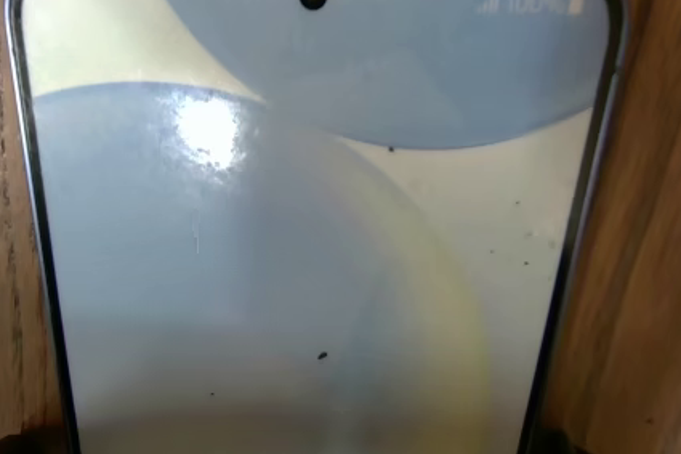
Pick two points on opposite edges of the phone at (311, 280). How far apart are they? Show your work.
Real span ~ 8.2 cm
Endpoints: (47, 280), (568, 280)
Apparent span = 568 - 47 = 521 px
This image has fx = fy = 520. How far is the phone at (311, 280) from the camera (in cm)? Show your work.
Depth = focal length * real span / apparent span = 520 * 8.2 / 521 = 8.2 cm
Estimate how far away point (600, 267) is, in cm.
8.2
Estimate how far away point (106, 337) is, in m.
0.08
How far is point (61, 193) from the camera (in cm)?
7.6
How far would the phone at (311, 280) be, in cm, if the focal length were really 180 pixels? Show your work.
Depth = focal length * real span / apparent span = 180 * 8.2 / 521 = 2.8 cm
